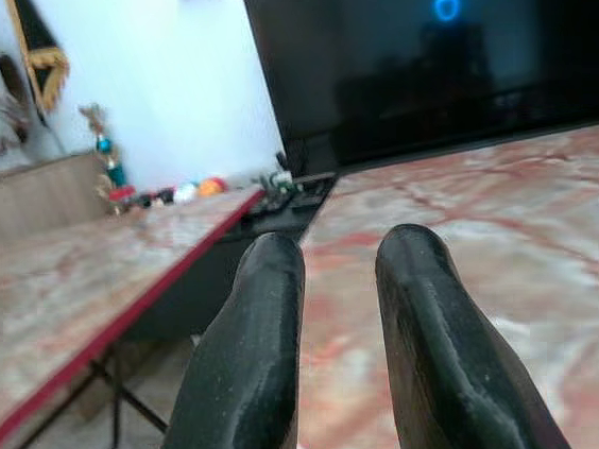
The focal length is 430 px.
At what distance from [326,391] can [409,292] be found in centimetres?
24.2

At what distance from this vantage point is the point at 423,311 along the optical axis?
0.070 meters

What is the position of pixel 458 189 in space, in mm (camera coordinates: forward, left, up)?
(668, -248, 55)

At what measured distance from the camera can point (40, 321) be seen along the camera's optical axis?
0.553 metres

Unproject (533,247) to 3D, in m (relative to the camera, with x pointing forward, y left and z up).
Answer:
(0.423, -0.233, -0.023)

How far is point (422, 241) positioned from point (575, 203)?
52.1 centimetres

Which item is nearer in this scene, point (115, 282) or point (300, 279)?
point (300, 279)

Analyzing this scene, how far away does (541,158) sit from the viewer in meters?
0.732

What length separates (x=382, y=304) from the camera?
97mm

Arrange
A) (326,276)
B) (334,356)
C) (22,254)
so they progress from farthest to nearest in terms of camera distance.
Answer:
(22,254) → (326,276) → (334,356)

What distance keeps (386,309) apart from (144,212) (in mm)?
1042

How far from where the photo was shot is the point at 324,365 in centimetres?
32.0

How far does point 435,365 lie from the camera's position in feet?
0.203

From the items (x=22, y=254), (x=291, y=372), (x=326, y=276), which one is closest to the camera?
(x=291, y=372)

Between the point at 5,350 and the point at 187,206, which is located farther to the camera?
the point at 187,206

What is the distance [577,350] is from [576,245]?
6.77 inches

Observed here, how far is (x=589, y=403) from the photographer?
0.233m

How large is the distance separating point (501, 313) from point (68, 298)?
1.831ft

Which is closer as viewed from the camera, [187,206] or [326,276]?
[326,276]

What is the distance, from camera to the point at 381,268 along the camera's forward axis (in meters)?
0.095

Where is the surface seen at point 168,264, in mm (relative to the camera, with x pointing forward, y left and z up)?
(652, 196, -60)

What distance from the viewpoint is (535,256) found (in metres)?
0.405

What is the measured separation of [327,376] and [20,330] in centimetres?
43.3
